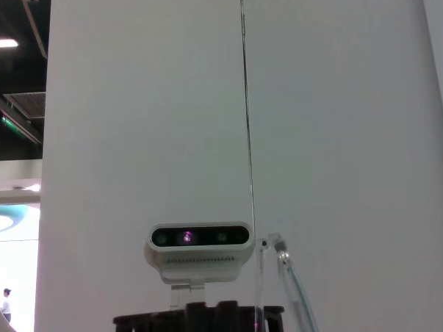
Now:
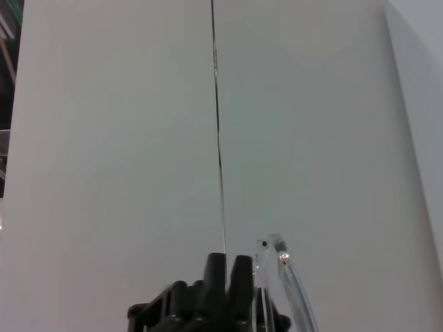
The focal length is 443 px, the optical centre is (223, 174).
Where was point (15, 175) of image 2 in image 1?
[52, 142]
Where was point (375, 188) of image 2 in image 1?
[402, 154]
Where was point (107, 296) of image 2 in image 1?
[142, 256]
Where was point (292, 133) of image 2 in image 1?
[320, 99]
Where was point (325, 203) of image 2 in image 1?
[351, 170]
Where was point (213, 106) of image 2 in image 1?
[241, 72]
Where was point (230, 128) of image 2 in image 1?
[258, 95]
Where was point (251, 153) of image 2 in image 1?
[279, 120]
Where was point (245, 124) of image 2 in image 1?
[273, 91]
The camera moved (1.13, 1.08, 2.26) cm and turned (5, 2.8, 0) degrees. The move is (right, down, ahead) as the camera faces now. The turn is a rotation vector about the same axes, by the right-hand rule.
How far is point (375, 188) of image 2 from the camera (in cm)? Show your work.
In image 1: (402, 154)
Lens distortion: small
Corrected for the turn = (402, 154) rotated by (-5, -2.8, 0) degrees = (377, 193)
Parallax in y = 193 - 188 = 5 px, too small to triangulate
Depth by eye ≈ 83.3 cm
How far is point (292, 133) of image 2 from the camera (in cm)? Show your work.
In image 1: (320, 99)
Lens distortion: small
Corrected for the turn = (320, 99) rotated by (-5, -2.8, 0) degrees = (297, 139)
Parallax in y = 139 - 133 = 6 px, too small to triangulate
Depth by eye ≈ 86.2 cm
